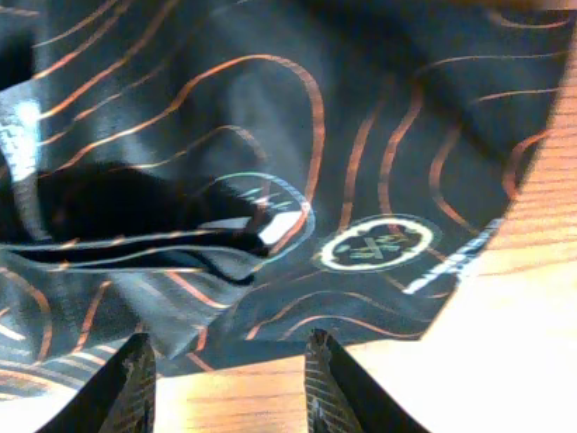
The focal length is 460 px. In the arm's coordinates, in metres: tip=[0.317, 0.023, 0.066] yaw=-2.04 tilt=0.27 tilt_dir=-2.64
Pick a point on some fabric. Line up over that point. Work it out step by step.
Fabric: at (124, 141)
Spot straight below the gripper: (183, 196)
Gap right in the image: about -0.017 m
Gap up in the image: about 0.022 m
Image right, in the arm's axes = (cos(yaw), sin(yaw)) = (cos(-2.04), sin(-2.04)) = (-0.452, -0.892)
Image up, in the arm's axes = (-sin(yaw), cos(yaw)) = (0.892, -0.452)
Move = gap right * image right + gap up * image up = -0.017 * (-0.452, -0.892) + 0.022 * (0.892, -0.452) = (0.027, 0.005) m
Target = tip + move = (0.317, 0.023) + (0.027, 0.005) = (0.344, 0.028) m
Length of the move = sqrt(0.027^2 + 0.005^2) = 0.027 m
Already lined up (within 0.02 m)? 0.027 >= 0.02, so no
